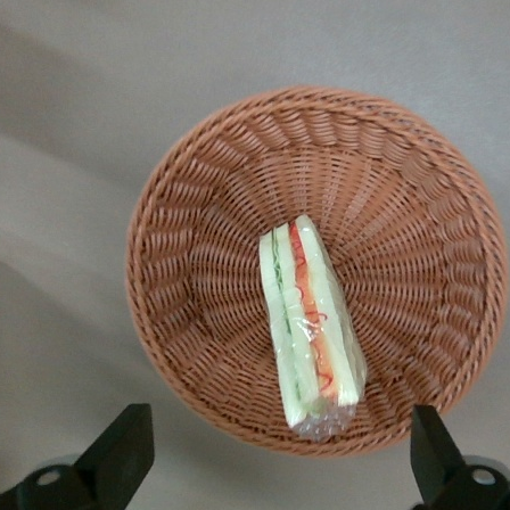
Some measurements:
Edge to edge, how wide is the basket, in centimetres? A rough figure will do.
Around 29 cm.

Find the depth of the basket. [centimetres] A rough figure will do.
Around 36 cm.

